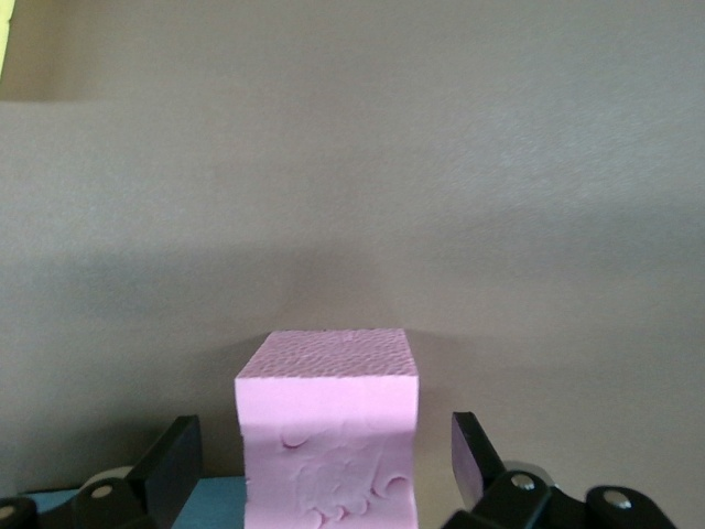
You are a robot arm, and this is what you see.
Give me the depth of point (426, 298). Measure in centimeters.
19.1
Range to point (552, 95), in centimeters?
18.3
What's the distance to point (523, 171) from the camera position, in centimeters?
18.6
